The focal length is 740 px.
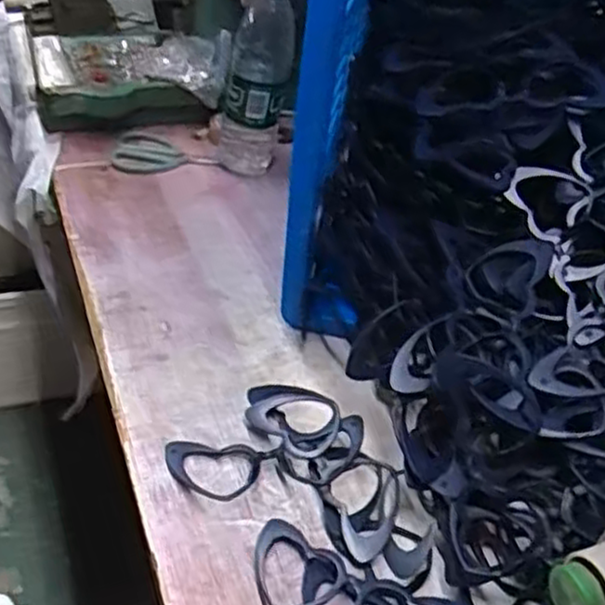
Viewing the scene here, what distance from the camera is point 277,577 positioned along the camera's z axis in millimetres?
505

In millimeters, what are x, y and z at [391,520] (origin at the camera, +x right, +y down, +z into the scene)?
(64, 156, 536)

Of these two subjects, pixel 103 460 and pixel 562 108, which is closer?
pixel 562 108

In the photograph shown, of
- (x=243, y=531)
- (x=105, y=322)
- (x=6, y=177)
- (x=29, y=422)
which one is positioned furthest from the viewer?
(x=29, y=422)

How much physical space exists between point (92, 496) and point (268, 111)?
844 millimetres

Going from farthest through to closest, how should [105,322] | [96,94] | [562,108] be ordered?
[96,94] → [105,322] → [562,108]

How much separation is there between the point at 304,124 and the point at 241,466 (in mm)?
264

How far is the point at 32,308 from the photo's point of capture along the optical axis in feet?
4.15

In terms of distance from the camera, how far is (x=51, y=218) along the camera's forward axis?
2.820 feet

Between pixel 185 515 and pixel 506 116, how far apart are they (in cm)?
41.1

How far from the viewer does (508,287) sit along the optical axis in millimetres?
567

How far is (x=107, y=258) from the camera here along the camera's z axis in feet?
2.40

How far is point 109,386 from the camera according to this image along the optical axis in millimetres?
615

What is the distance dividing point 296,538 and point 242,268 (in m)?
0.31

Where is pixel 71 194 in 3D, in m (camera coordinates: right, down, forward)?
(-0.255, -0.119, 0.809)

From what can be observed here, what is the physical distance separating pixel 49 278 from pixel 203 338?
36.8 centimetres

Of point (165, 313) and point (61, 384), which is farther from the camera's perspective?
point (61, 384)

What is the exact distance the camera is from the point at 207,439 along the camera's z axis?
57.8cm

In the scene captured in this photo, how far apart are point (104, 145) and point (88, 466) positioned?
2.304 ft

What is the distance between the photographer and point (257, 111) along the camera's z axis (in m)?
0.82

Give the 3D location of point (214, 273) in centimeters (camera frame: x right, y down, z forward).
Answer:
(-8.8, -2.9, 73.9)

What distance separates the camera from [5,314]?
1.27 metres

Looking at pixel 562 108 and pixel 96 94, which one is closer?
pixel 562 108
